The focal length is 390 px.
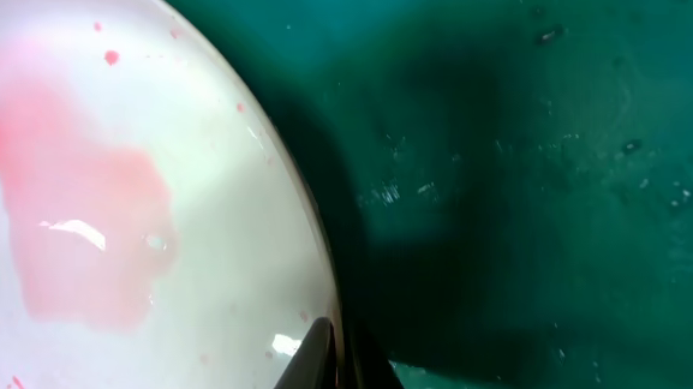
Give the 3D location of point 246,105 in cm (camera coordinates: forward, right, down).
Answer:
(9.6, -2.5, -2.2)

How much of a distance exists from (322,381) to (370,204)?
4.2 cm

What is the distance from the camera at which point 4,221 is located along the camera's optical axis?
0.129 meters

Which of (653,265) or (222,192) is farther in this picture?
(222,192)

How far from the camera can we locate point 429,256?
9.3cm

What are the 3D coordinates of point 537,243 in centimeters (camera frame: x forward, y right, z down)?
(8.6, 4.2, 1.1)

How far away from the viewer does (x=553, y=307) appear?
0.088 metres

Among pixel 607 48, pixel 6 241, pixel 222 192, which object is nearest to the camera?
pixel 607 48

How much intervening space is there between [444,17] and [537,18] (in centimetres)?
1.8

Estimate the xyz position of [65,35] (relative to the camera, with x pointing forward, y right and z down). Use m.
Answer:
(0.107, -0.079, -0.045)

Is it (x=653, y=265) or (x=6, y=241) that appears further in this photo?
(x=6, y=241)

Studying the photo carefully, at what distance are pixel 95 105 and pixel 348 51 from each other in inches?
2.96

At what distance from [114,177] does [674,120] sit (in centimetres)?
13.6

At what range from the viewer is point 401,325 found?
9.8 cm

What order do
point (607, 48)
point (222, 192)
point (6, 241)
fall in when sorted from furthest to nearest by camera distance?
point (6, 241), point (222, 192), point (607, 48)

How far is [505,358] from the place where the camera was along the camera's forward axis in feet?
0.303

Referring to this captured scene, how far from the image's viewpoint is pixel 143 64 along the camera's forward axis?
10.2cm

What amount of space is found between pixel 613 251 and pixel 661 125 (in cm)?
2.7

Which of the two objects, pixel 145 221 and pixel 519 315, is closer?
pixel 519 315

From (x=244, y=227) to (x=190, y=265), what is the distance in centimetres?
2.2

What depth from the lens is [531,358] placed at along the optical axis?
9.1 centimetres

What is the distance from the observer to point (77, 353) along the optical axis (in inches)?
5.01

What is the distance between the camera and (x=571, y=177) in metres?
0.082
